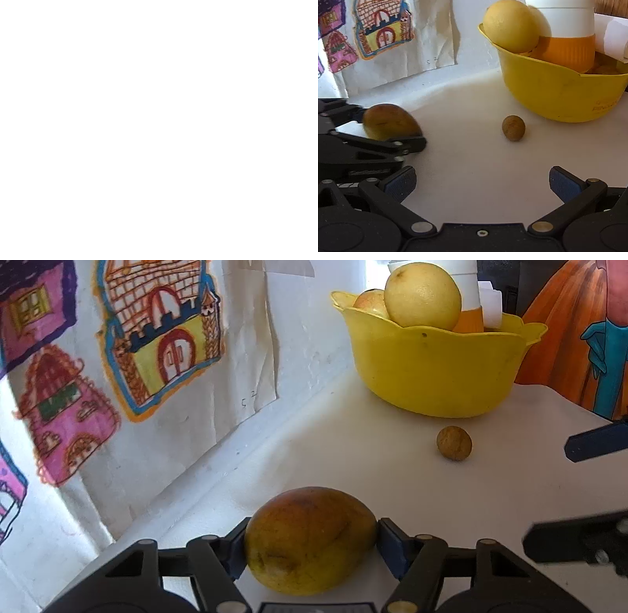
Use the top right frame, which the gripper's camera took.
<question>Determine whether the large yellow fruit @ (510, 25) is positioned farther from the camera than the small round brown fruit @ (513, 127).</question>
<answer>no</answer>
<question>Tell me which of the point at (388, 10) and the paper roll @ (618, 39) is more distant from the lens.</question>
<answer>The point at (388, 10) is the more distant one.</answer>
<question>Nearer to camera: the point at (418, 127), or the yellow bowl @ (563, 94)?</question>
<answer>The yellow bowl @ (563, 94), I think.</answer>
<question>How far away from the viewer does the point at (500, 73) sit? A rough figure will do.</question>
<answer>Estimated at 33 centimetres.</answer>
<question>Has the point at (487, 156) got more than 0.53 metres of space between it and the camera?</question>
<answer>no</answer>
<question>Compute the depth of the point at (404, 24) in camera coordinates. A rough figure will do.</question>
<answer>The camera is 25 centimetres from the point at (404, 24).</answer>
